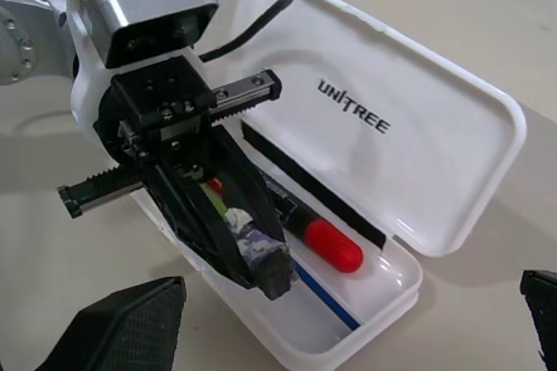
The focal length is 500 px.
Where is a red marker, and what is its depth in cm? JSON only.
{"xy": [301, 221], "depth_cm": 26.2}
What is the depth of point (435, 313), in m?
0.244
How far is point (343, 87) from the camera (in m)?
0.262
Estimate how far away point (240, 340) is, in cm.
23.3
